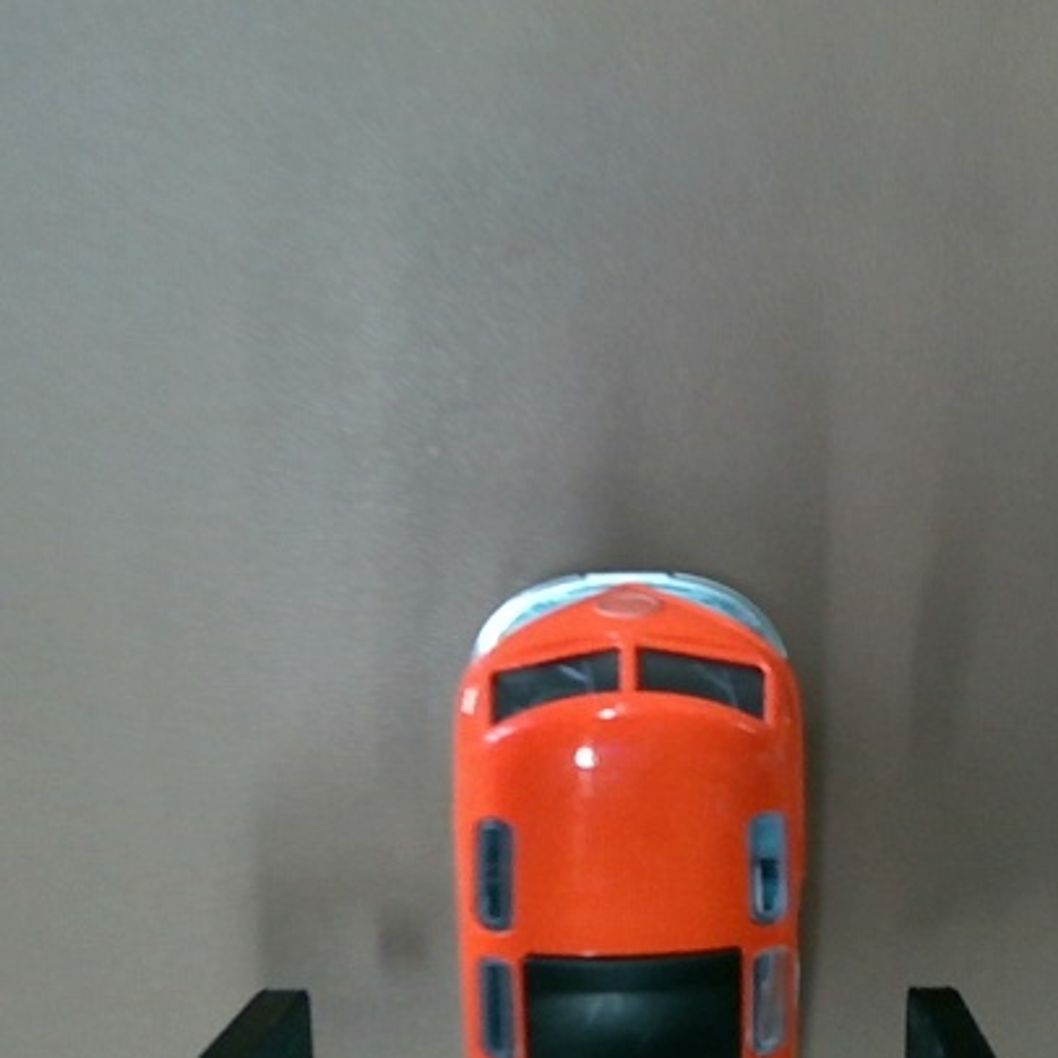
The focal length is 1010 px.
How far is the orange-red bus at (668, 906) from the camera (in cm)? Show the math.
Real size ≈ 4.5 cm
Opposite edges: (459, 906), (798, 906)
Size in the image = 798 − 459 = 339 px
Depth = focal length × real size / size in the image = 1010 × 4.5 / 339 = 13.4 cm
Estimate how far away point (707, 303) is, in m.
0.166
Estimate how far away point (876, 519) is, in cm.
17.2
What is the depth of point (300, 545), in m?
0.169
